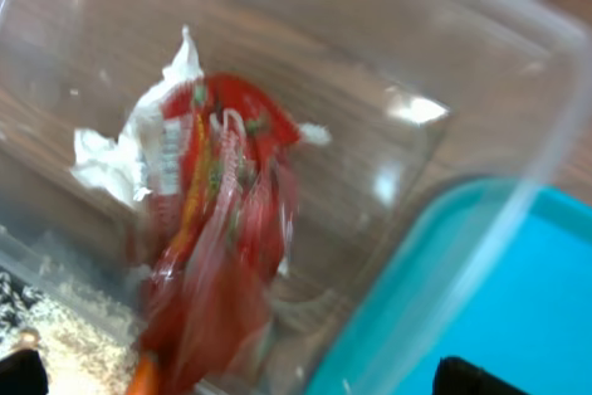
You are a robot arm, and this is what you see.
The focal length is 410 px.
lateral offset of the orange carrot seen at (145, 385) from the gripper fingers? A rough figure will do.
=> Left: 6 cm
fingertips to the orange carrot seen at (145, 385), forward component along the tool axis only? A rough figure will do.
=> ~12 cm
